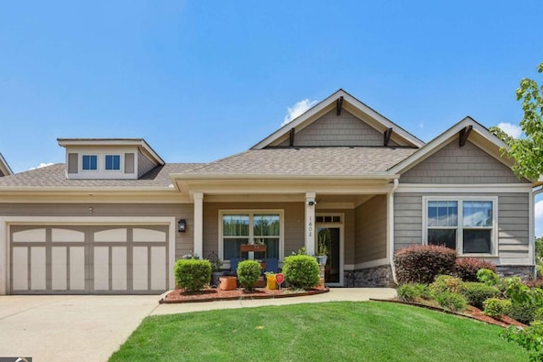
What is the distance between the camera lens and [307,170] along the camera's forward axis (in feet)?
37.0

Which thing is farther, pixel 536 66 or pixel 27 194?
pixel 27 194

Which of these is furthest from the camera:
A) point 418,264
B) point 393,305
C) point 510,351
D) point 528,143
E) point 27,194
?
point 27,194

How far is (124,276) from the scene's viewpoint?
12.1 metres

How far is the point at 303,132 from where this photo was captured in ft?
46.4

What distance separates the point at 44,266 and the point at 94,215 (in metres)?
2.14

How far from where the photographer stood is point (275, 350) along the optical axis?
16.2ft

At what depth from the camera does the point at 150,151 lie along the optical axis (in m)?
14.5

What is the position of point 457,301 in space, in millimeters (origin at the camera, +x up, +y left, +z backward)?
(-2220, -3431, -7438)

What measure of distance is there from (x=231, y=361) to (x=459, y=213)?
8.44m

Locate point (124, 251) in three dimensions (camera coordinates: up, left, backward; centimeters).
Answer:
(-216, 450, -1218)

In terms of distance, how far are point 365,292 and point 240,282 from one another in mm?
3005

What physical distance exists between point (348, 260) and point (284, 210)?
2999 millimetres

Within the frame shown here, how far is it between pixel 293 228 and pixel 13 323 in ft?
25.2

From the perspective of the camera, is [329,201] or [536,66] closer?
[536,66]

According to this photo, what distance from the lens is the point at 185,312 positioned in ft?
23.5

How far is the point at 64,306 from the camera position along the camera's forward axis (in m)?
8.78

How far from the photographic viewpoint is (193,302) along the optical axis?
28.4ft

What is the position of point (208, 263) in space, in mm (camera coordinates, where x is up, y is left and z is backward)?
(-2045, 1557, -9905)

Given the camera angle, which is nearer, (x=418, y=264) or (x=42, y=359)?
(x=42, y=359)

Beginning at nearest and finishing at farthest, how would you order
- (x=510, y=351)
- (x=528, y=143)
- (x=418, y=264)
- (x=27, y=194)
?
(x=528, y=143)
(x=510, y=351)
(x=418, y=264)
(x=27, y=194)

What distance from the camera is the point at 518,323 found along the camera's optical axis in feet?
23.7

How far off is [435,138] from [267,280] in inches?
228
